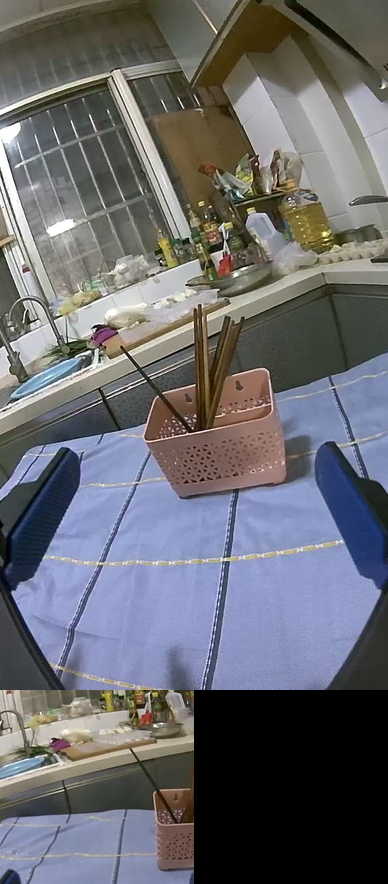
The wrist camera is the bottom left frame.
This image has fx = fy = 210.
1. Find the real distance, not the image one, between the surface at (174,881) and the surface at (112,835).
19.1cm.
2. need distance the surface at (150,867) to the surface at (127,819)
17.7cm.
3. how far away is the surface at (2,758) from the camera in this shot
107.3cm.
4. Is the surface at (127,819) or the surface at (150,867) the nearer one?
The surface at (150,867).
5. depth from camera for the surface at (7,850)
45.9cm.
